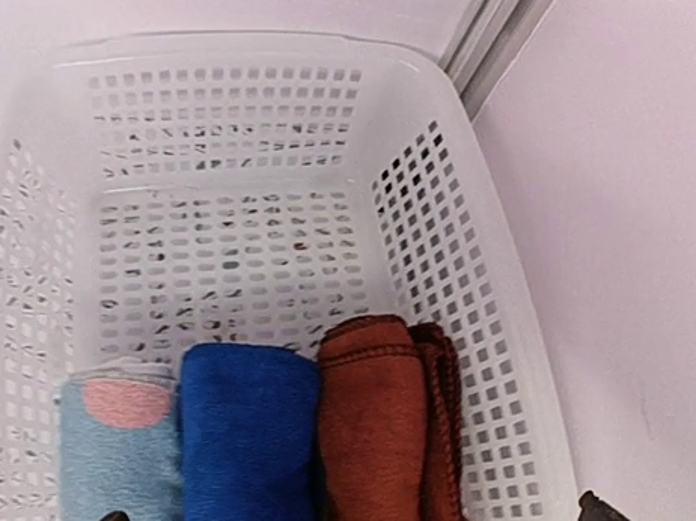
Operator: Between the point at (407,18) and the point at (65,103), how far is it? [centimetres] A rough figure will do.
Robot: 21 centimetres
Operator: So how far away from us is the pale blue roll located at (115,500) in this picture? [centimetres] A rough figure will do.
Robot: 20 centimetres
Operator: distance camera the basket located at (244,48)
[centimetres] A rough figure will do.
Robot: 27 centimetres
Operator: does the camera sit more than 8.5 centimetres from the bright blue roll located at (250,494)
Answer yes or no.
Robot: Yes
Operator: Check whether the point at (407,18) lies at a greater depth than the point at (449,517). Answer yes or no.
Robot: Yes
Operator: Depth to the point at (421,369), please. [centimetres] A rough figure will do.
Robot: 25 centimetres
